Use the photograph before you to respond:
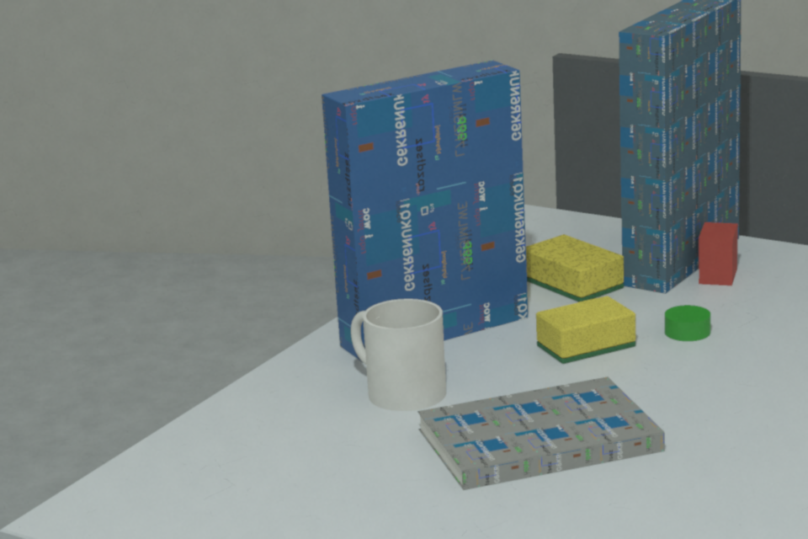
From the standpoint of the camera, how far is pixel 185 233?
476.4 centimetres

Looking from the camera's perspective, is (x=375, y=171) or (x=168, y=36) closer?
(x=375, y=171)

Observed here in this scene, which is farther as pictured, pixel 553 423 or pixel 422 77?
pixel 422 77

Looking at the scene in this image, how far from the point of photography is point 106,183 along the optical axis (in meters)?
4.76

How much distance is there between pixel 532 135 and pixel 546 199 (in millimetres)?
164

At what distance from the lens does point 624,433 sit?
1757 millimetres

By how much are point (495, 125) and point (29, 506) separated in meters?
1.84

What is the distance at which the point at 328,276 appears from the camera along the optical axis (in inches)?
180.02

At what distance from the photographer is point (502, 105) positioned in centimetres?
198.5

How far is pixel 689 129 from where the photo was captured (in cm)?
211.3

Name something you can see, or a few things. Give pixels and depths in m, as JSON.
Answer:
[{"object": "sponge", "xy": [574, 268], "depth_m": 2.111}, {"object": "mug", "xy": [402, 354], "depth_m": 1.854}]

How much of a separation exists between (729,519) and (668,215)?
0.55m

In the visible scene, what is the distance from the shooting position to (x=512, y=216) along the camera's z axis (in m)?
2.03

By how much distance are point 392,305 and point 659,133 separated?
0.38 meters

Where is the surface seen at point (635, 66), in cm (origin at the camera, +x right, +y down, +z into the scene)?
(25.4, -22.4, 205.4)

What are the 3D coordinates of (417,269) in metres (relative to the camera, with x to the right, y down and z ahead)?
(0.015, 0.000, 1.993)

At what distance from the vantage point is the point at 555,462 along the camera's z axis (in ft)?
5.68

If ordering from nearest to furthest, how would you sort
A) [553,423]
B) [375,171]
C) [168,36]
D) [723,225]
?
1. [553,423]
2. [375,171]
3. [723,225]
4. [168,36]
